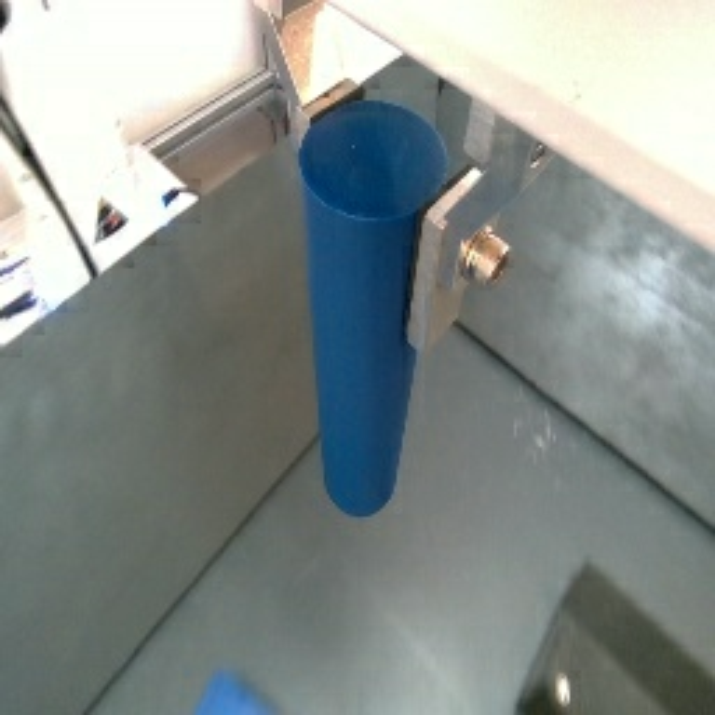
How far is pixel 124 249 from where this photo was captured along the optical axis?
46.2 cm

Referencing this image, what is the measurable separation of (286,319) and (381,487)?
24.6cm

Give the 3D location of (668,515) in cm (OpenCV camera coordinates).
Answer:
(31.3, 11.4, 42.4)

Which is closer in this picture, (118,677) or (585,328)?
(118,677)

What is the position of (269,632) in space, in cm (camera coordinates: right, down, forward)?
(-6.9, 17.6, 37.6)

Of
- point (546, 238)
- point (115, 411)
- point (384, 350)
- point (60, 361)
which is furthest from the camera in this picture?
point (546, 238)

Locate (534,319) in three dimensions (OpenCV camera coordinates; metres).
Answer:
(0.208, -0.034, 0.488)

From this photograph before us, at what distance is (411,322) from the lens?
14.1cm

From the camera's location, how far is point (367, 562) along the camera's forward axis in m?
0.404

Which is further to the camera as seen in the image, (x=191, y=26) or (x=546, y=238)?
(x=191, y=26)

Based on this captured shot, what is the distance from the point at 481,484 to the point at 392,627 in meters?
0.140

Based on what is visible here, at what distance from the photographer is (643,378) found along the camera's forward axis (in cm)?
43.6

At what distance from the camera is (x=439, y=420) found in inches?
18.76

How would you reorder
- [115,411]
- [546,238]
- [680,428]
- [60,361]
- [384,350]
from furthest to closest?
[546,238]
[680,428]
[115,411]
[60,361]
[384,350]

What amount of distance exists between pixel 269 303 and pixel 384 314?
11.79 inches

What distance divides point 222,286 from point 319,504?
182mm

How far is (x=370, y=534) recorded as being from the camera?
416 mm

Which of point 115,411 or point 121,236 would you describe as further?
point 121,236

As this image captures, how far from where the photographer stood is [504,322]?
19.83 inches

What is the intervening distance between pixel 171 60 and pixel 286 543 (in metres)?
0.703

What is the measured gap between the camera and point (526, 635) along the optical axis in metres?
0.373

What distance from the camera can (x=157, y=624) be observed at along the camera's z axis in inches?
14.91

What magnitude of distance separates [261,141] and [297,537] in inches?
29.71
